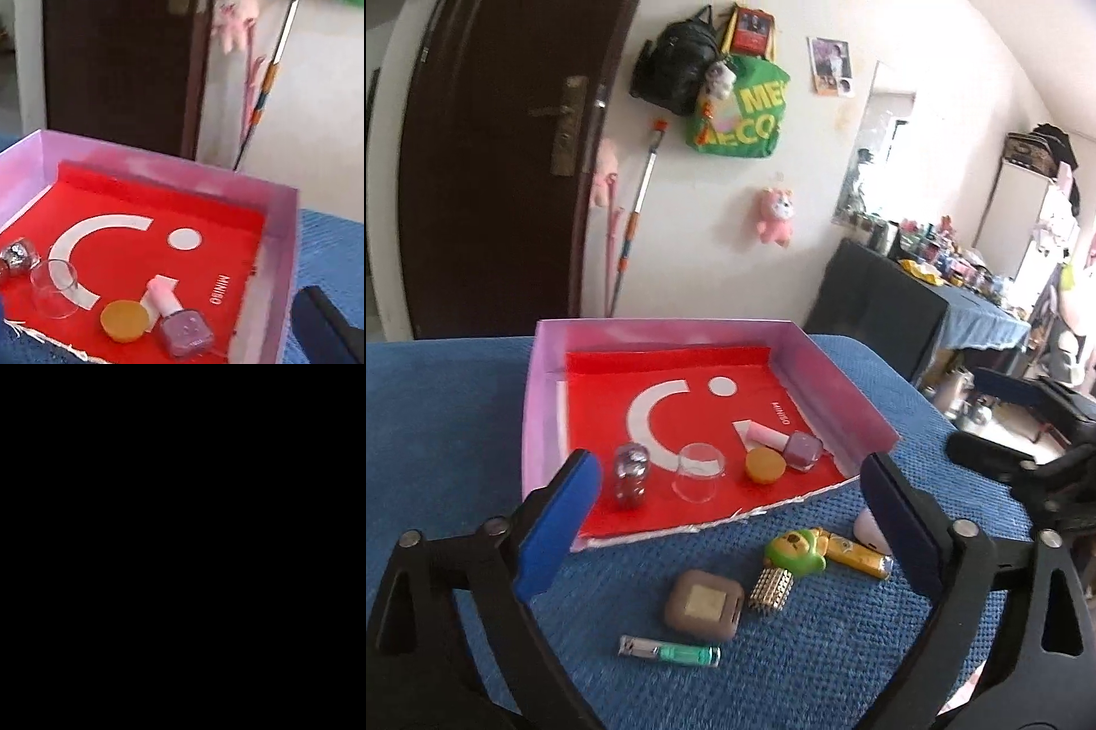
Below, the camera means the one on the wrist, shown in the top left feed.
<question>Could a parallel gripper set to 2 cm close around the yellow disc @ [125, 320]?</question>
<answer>No</answer>
